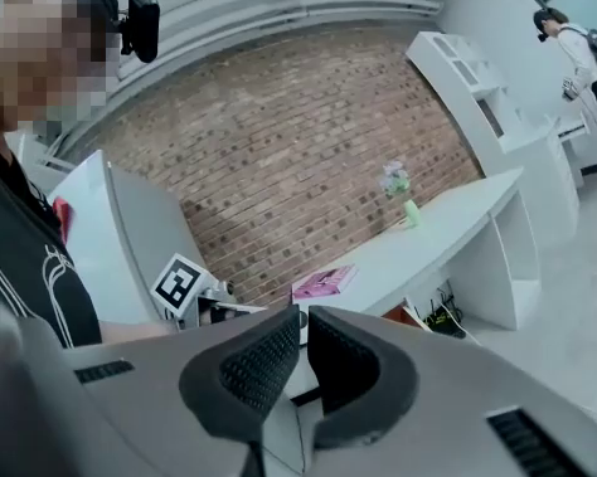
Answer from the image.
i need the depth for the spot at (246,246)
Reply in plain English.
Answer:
The distance from the camera to the spot at (246,246) is 1.13 meters.
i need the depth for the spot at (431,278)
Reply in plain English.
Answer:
The distance from the camera to the spot at (431,278) is 1.06 meters.
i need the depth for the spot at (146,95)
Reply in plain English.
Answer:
The distance from the camera to the spot at (146,95) is 1.03 meters.
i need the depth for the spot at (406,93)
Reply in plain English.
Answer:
The distance from the camera to the spot at (406,93) is 1.19 meters.
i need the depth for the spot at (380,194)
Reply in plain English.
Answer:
The distance from the camera to the spot at (380,194) is 1.18 meters.
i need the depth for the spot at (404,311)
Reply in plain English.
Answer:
The distance from the camera to the spot at (404,311) is 0.61 meters.
